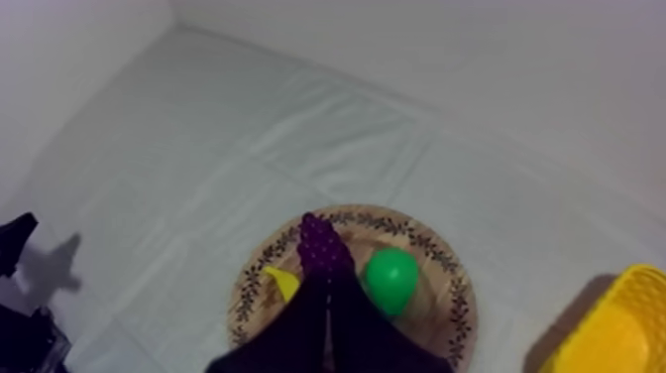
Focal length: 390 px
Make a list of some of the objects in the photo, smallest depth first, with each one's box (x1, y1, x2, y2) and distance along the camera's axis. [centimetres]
- yellow plastic basket: [540, 265, 666, 373]; 39.2 cm
- green toy fruit: [365, 247, 419, 316]; 41.1 cm
- round patterned plate: [227, 205, 478, 373]; 43.3 cm
- yellow toy banana: [264, 266, 300, 303]; 45.3 cm

